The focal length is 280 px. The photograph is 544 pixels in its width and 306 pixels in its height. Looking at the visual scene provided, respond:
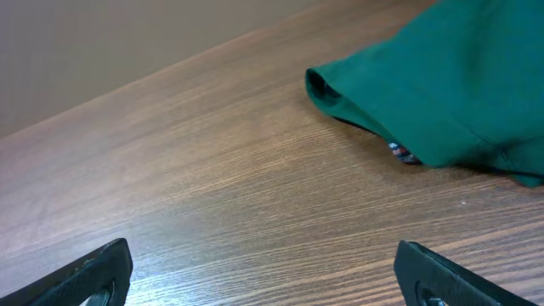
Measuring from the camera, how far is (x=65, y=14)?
503 mm

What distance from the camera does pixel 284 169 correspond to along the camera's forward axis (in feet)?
0.96

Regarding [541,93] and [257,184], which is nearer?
[541,93]

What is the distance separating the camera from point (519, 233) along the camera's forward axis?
186 millimetres

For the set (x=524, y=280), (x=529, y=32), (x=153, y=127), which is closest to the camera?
(x=524, y=280)

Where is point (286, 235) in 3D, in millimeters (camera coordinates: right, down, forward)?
(15, 73, 244)

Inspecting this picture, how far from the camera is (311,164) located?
286 millimetres

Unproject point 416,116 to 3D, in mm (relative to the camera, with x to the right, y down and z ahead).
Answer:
(120, -30, 225)

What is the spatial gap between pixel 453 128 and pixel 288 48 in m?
0.32

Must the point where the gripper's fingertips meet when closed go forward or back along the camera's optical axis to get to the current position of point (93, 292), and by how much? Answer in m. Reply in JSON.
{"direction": "back", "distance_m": 0.020}

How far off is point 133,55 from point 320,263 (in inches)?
22.01

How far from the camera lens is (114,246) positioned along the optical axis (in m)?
0.08

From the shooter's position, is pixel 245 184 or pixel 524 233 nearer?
pixel 524 233

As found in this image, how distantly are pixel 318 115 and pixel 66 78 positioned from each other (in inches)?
22.26

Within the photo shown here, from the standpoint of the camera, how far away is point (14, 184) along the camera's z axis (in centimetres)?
48.1

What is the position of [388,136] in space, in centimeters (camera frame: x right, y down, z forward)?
(10.4, -1.4, 24.1)

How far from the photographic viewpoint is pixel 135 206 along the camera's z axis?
336 millimetres

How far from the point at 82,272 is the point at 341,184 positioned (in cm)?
22.1

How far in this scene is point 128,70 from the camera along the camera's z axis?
23.26 inches

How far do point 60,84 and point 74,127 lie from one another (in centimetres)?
11.9

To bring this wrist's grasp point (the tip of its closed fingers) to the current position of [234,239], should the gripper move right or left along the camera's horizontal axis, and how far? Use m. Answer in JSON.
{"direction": "left", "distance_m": 0.033}

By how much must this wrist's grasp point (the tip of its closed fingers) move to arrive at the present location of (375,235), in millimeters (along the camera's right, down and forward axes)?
(84, 32, 123)

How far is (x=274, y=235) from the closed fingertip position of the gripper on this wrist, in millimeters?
157

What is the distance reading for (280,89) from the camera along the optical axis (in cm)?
39.5

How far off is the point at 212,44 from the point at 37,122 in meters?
0.46

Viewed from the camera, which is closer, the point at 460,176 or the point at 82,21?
the point at 460,176

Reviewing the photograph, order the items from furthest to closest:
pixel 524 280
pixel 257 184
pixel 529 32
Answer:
1. pixel 257 184
2. pixel 529 32
3. pixel 524 280
